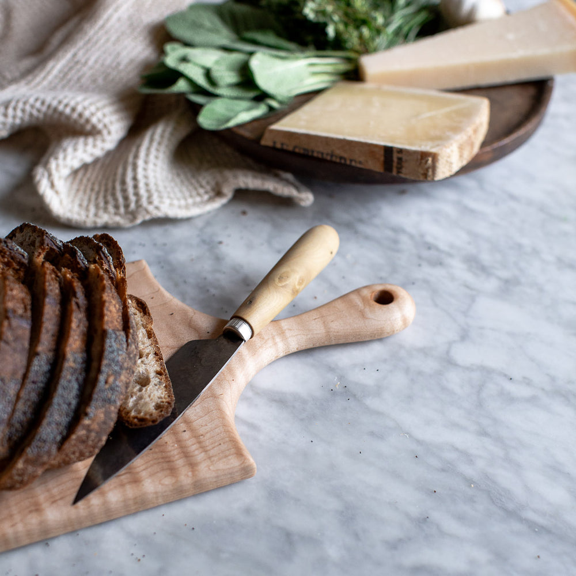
From where this photo was taken, how far away is the knife at 217,351? No need to be exact. Answer in a sentence. From where the picture was taken, the knife at 217,351 is about 49 centimeters away.
From where this photo was taken, how far away is the slice of bread at 151,359? No need to be exact. Answer in a sentence. From where the picture was taken, the slice of bread at 151,359 is about 48 centimeters away.
From where this photo was taken, how far away is the spot at pixel 530,216? No need to be exact. Answer in a sentence. From where the picture was taken, the spot at pixel 530,216 is about 64 centimeters away.
From where this photo was taken, how far away is the spot at pixel 272,333? No need to be exact. Answer in a sentence. From where the picture was taken, the spot at pixel 272,333 is about 51 centimeters away.
From where this photo was taken, how far away is the spot at pixel 29,463? No need to be exact. Answer in a sentence. From where the picture was taken, the spot at pixel 29,463 is about 42 centimeters away.
From where this photo was taken, how far away is the spot at pixel 30,322? No need to be exact. Answer in a sentence. From where the picture was taken, the spot at pixel 30,322 is about 44 centimeters away.
Find the real distance, not the image one, between the spot at pixel 272,333 and the slice of bread at 151,359. No need to be exact. Answer in a sentence. Taking depth into account, the spot at pixel 272,333 and the slice of bread at 151,359 are 8 centimeters apart.
